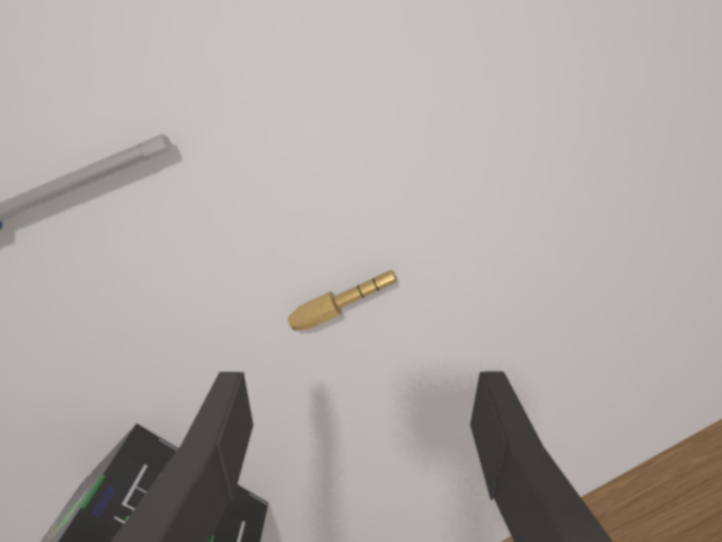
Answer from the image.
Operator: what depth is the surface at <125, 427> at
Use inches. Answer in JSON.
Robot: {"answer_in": 8.9}
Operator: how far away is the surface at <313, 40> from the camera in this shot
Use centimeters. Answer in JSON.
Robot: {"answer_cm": 15.7}
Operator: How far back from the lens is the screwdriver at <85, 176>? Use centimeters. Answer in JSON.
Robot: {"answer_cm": 16.4}
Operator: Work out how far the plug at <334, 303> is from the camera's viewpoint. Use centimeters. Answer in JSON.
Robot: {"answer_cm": 19.0}
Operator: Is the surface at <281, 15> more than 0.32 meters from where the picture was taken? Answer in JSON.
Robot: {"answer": false}
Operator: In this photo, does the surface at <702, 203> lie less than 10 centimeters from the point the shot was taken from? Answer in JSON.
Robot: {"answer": false}
